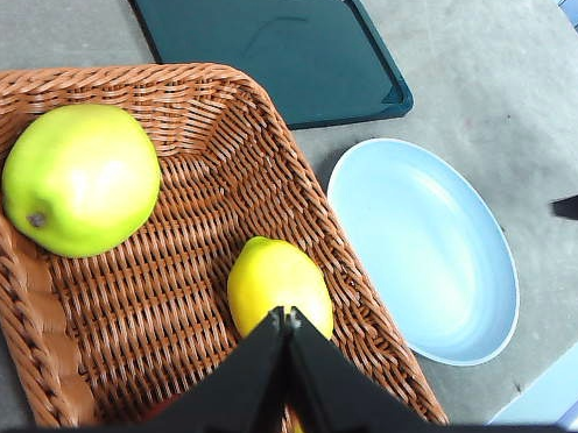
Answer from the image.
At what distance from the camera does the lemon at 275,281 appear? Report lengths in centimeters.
29.4 centimeters.
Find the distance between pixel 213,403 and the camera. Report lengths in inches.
3.3 inches.
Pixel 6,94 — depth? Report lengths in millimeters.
265 millimeters.
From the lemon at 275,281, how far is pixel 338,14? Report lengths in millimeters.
373 millimeters.
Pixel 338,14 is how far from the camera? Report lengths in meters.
0.564 meters.
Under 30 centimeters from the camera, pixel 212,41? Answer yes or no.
No.
